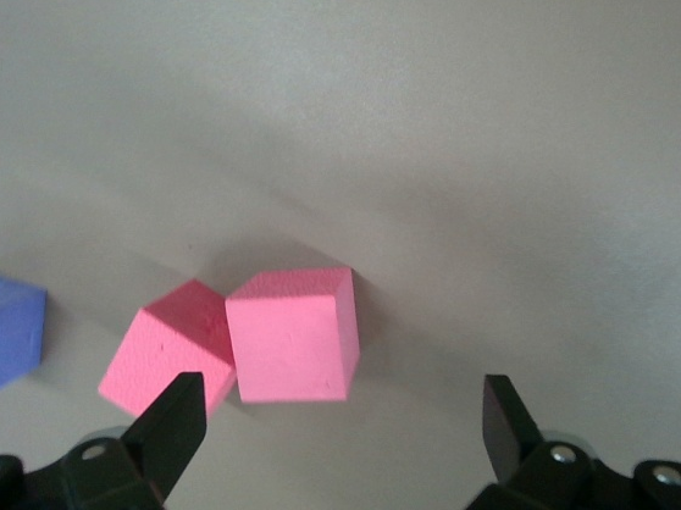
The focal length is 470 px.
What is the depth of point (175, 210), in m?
0.31
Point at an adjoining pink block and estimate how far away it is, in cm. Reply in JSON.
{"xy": [292, 317], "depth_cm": 25.0}
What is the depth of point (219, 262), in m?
0.31
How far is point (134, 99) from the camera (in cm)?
29.9
